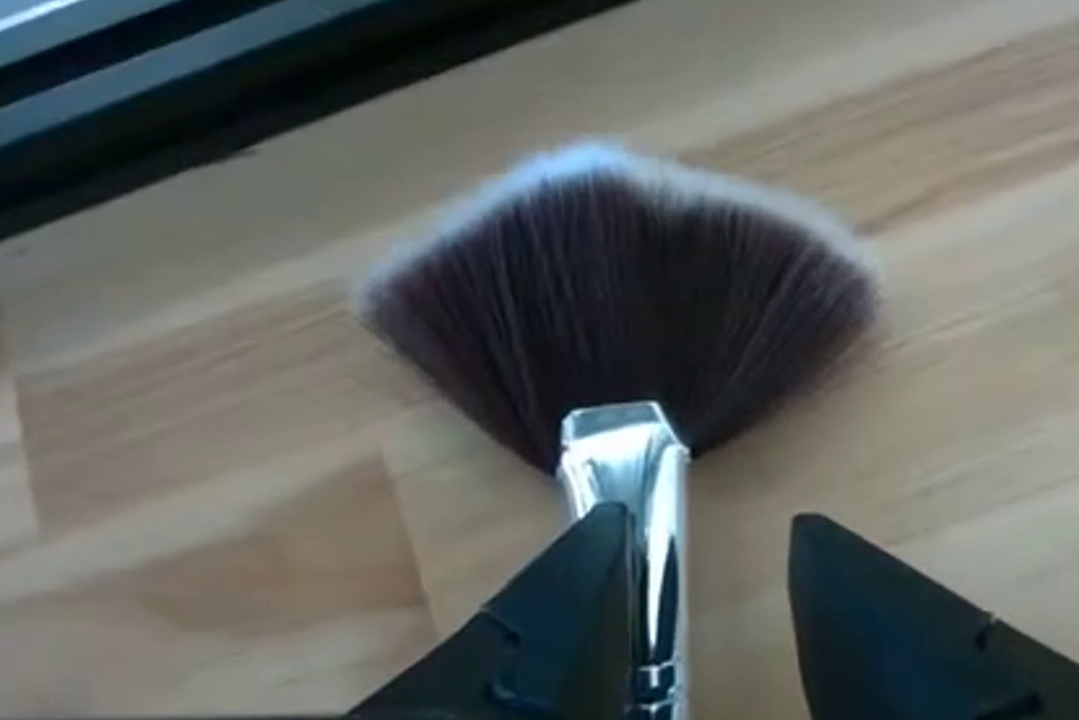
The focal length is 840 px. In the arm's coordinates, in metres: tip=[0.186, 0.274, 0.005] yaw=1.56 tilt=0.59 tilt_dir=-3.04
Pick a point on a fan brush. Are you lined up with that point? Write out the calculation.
Fan brush: at (627, 315)
Where the gripper would land: (717, 546)
Offset right in the image ≈ -0.011 m
Offset up in the image ≈ 0.029 m
Image right, in the arm's axes = (cos(yaw), sin(yaw)) = (cos(1.56), sin(1.56)) = (0.011, 1.000)
Image up, in the arm's axes = (-sin(yaw), cos(yaw)) = (-1.000, 0.011)
Move = offset right * image right + offset up * image up = -0.011 * (0.011, 1.000) + 0.029 * (-1.000, 0.011) = (-0.029, -0.011) m
Target = tip + move = (0.186, 0.274) + (-0.029, -0.011) = (0.157, 0.263) m
Length of the move = sqrt((-0.029)^2 + (-0.011)^2) = 0.031 m
Lined up (within 0.02 m)? 0.031 >= 0.02, so no
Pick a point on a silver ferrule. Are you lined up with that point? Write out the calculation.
Silver ferrule: at (638, 482)
Where the gripper would land: (717, 546)
Offset right in the image ≈ -0.009 m
Offset up in the image ≈ 0.008 m
Image right, in the arm's axes = (cos(yaw), sin(yaw)) = (cos(1.56), sin(1.56)) = (0.011, 1.000)
Image up, in the arm's axes = (-sin(yaw), cos(yaw)) = (-1.000, 0.011)
Move = offset right * image right + offset up * image up = -0.009 * (0.011, 1.000) + 0.008 * (-1.000, 0.011) = (-0.008, -0.009) m
Target = tip + move = (0.186, 0.274) + (-0.008, -0.009) = (0.178, 0.265) m
Length of the move = sqrt((-0.008)^2 + (-0.009)^2) = 0.012 m
Lined up (within 0.02 m)? 0.012 < 0.02, so yes
